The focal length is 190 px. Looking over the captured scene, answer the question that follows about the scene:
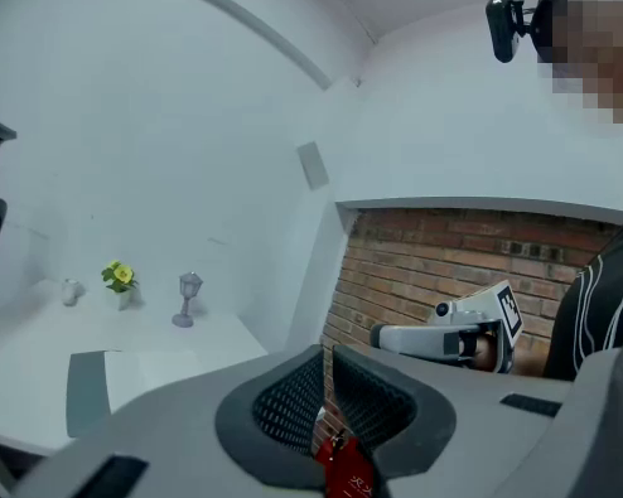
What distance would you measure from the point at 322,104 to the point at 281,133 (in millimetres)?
363

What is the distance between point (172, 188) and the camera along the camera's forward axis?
60.1 centimetres

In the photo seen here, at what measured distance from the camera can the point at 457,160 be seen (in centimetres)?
51.3

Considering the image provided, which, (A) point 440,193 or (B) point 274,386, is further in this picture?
(A) point 440,193

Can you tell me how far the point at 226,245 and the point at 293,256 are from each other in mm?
318

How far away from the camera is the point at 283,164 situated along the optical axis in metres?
0.87

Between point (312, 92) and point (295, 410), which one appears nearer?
point (295, 410)

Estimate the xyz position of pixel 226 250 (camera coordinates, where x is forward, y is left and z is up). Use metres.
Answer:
(0.761, 0.354, -0.005)

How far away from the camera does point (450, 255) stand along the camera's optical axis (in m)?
0.59

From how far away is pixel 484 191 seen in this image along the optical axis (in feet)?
1.42

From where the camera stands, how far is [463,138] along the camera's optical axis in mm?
504

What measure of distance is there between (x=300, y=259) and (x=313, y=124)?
2.223 feet

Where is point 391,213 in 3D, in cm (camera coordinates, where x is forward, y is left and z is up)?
(82.3, -36.6, 16.4)

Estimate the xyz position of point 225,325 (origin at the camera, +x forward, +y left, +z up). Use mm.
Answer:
(679, 337, -296)

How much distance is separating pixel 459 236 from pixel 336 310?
0.63m

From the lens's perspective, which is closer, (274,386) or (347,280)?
(274,386)

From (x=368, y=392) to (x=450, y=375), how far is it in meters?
0.04

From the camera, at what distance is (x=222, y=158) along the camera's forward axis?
0.70 m

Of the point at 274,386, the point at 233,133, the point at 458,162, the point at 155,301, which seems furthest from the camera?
the point at 233,133

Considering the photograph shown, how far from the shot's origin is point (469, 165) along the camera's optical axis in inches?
18.82

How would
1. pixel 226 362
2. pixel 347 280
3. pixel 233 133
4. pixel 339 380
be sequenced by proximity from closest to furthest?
pixel 339 380
pixel 226 362
pixel 233 133
pixel 347 280

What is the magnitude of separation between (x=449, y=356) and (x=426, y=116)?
90.8 centimetres

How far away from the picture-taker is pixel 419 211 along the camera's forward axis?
723mm
